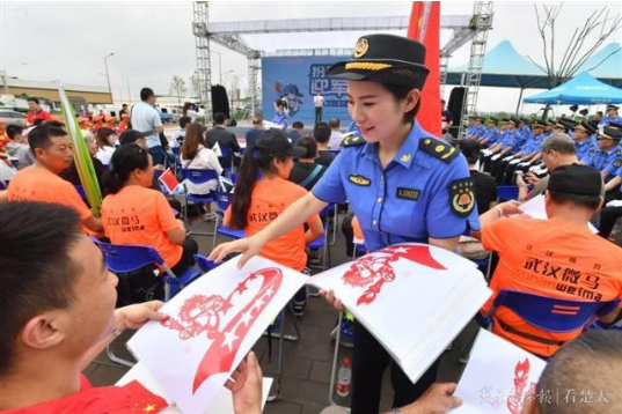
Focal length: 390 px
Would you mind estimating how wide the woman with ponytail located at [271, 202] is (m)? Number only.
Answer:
0.5
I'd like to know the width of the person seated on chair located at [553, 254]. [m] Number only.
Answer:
0.6
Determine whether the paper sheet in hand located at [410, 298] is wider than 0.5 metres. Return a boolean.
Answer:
False
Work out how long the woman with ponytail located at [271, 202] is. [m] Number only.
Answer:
1.0
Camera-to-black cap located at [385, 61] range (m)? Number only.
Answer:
1.1
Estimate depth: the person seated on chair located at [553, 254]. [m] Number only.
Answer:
1.4
